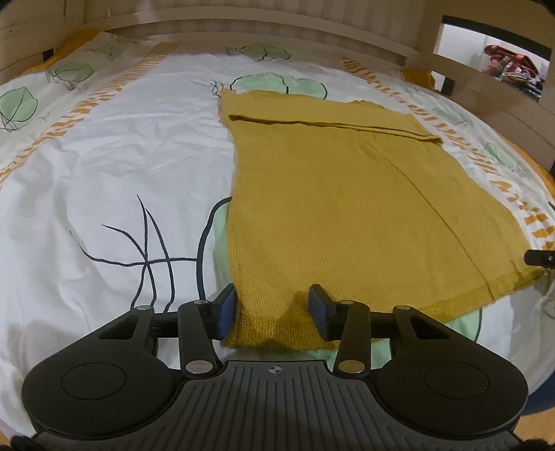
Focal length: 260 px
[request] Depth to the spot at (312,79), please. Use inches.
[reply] 25.6 inches
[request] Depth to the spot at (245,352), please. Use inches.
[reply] 4.7 inches
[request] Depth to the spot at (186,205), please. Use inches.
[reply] 7.7 inches
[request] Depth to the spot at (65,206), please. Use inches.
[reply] 6.8 inches
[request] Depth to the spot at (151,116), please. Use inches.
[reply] 13.3 inches
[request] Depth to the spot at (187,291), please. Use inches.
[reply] 5.5 inches
